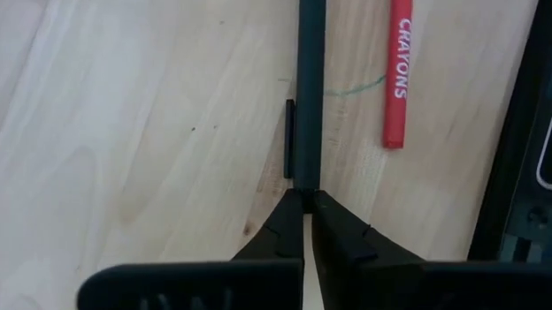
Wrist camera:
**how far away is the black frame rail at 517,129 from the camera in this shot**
11.7 cm.

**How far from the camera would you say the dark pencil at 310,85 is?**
10.7 cm.

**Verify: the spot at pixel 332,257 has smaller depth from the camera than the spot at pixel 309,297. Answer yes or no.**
Yes.

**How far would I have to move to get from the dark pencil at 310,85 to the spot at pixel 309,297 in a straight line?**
8.2 cm.

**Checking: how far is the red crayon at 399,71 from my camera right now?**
11.1 cm.

